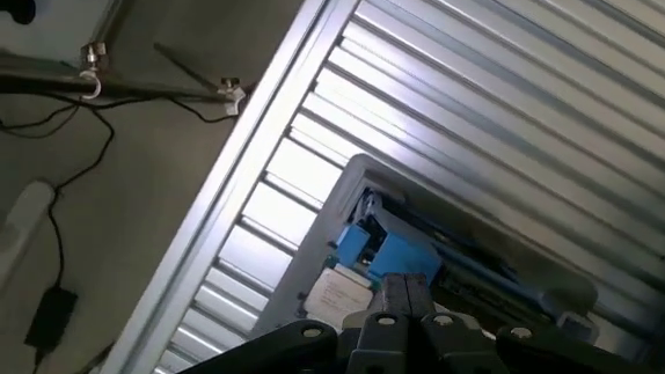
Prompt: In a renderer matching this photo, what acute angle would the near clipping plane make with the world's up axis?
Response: roughly 80 degrees

